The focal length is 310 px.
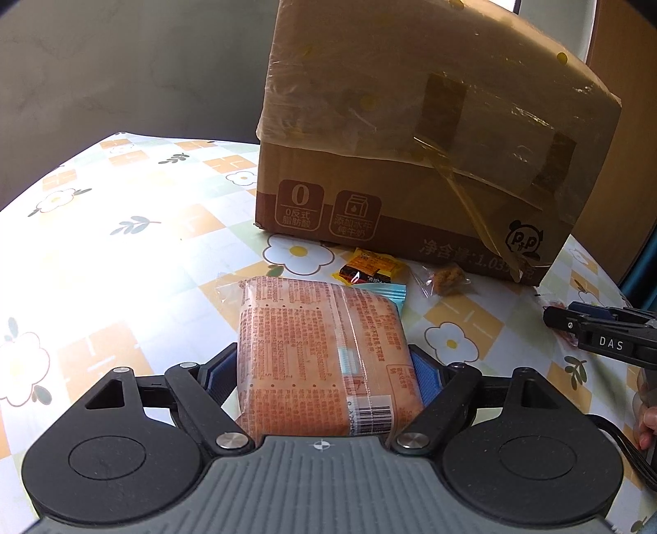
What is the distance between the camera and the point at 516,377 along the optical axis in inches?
3.32

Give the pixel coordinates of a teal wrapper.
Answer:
(392, 294)

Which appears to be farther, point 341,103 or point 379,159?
point 379,159

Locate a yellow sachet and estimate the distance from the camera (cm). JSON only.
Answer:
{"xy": [370, 267], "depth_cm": 22.7}

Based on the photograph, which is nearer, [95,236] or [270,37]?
[95,236]

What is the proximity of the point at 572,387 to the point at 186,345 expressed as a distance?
0.28 metres

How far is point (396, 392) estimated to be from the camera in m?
0.11

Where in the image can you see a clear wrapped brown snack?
(448,277)

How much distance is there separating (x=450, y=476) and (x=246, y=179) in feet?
1.13

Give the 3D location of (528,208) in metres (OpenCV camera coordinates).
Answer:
(0.171, -0.058, 0.215)

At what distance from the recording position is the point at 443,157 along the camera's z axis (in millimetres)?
195

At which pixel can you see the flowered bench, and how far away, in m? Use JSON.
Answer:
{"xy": [123, 255], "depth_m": 0.205}

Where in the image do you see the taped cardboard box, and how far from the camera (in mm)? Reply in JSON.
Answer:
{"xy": [411, 164], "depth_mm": 206}

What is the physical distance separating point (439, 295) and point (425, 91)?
0.508 ft

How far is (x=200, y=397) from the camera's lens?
0.08m

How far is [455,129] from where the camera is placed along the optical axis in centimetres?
18.3

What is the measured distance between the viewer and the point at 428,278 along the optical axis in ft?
0.82

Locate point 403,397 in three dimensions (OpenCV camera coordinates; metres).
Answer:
(0.030, 0.046, 0.110)

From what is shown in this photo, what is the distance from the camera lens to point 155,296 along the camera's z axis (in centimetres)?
18.3

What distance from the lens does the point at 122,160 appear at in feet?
1.12

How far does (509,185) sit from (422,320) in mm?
128

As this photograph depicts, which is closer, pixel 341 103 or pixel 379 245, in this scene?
pixel 341 103

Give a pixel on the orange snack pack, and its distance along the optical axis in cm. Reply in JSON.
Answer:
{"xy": [325, 353], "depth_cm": 11.8}
